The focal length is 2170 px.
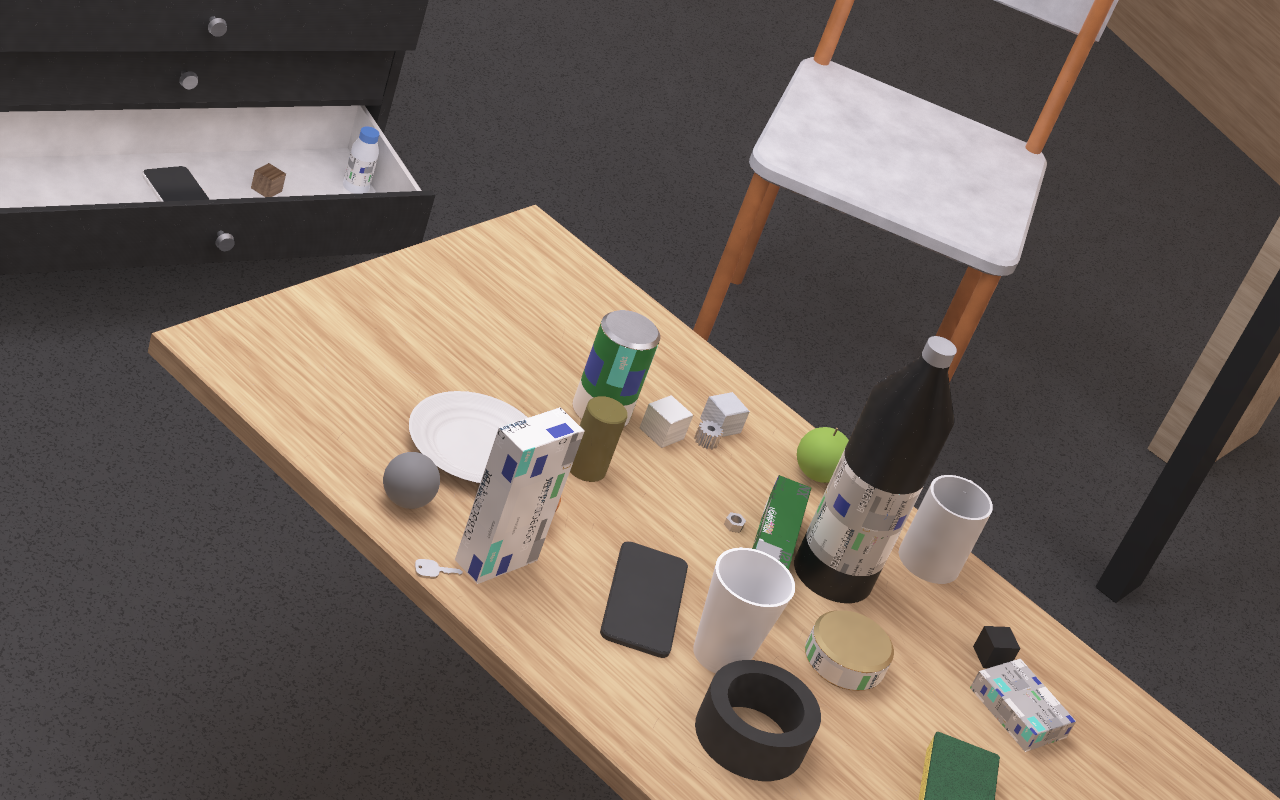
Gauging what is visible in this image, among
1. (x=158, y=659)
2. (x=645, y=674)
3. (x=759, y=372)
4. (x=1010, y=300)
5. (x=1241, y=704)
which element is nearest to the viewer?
(x=645, y=674)

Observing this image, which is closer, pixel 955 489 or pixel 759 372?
pixel 955 489

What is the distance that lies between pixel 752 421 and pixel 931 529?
269mm

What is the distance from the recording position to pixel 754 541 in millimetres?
2292

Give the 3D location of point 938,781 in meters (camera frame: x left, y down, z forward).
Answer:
(-0.282, 0.361, 2.056)

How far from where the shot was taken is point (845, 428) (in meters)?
3.630

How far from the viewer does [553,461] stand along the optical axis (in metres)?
2.067

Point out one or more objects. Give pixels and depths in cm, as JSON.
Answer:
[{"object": "bottle", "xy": [879, 477], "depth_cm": 216.1}]

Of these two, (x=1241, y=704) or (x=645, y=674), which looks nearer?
(x=645, y=674)

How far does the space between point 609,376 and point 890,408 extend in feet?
1.116

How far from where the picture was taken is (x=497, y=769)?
2.810m

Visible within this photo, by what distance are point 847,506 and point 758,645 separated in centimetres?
18.5

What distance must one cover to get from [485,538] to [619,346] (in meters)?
0.308

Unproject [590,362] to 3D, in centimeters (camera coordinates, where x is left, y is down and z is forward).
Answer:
(5.3, -4.0, 233.6)

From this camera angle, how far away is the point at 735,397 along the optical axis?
7.969 feet

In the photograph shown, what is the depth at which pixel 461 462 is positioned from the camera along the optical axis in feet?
7.380

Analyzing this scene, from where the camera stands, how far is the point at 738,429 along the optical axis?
7.971 feet

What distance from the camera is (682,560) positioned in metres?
2.226
